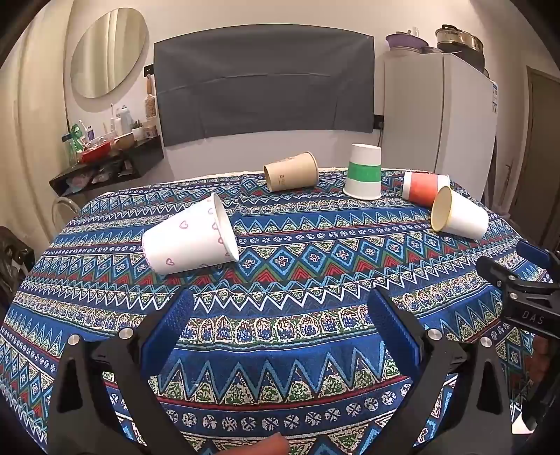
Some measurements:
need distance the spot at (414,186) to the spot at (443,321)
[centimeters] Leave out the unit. 26.0
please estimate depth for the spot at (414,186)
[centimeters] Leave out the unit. 33.0
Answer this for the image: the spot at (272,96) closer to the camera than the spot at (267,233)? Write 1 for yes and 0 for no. 0
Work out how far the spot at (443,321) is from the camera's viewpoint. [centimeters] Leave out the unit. 15.1
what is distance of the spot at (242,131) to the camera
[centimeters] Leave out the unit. 101.9
